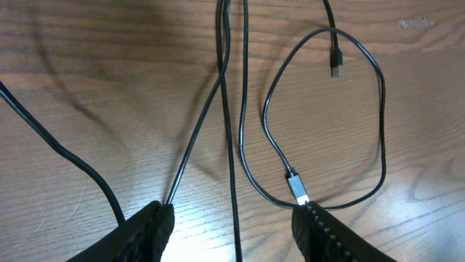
Prompt: how should the end effector move to reach the small plug seen at column 336, row 54, relative to itself
(in centimetres) Number only. Count right and down and forward as positive.
Response: +12.8, -3.0, +23.8

